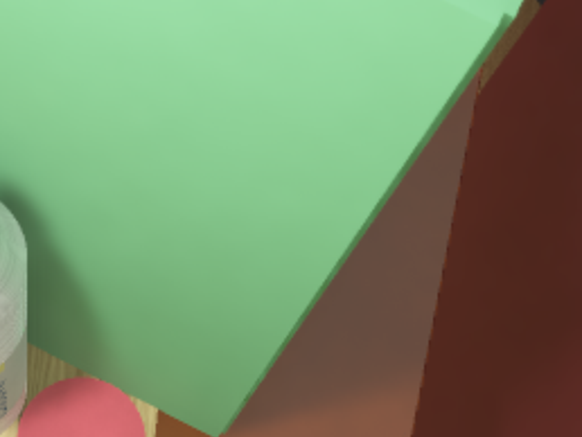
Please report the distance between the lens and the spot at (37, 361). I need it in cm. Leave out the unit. 77.6
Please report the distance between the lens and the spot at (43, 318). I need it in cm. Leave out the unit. 72.0
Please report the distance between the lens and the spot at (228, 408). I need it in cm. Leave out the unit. 71.6
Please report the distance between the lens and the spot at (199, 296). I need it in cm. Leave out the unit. 58.4
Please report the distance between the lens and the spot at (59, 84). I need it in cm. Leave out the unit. 46.2
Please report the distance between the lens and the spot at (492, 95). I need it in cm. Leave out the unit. 156.0
